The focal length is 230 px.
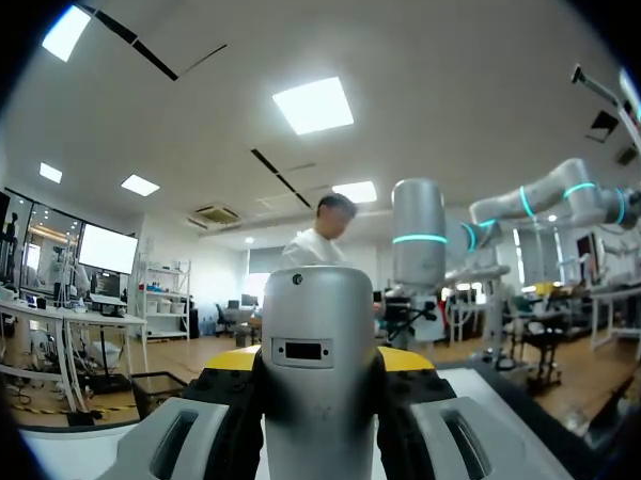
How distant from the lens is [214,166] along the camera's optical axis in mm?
2656

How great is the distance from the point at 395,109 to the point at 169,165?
2843 mm

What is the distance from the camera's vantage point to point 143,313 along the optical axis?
3.097m

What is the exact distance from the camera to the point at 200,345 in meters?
3.729

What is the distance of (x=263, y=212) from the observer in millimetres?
4237

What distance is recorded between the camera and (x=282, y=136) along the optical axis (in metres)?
2.235

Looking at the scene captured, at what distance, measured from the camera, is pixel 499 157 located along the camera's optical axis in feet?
7.005

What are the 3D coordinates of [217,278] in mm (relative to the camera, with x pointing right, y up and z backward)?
(-2772, -1020, -5578)

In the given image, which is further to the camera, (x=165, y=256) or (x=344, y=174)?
(x=165, y=256)

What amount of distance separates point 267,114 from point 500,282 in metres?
2.757

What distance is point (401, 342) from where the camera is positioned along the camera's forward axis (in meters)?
0.329

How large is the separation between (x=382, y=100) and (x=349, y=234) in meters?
3.625

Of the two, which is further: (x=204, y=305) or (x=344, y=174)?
(x=204, y=305)

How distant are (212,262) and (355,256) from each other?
3.712 meters

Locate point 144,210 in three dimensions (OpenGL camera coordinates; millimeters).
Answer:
(-3680, 674, -3675)

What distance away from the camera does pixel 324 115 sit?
6.142ft
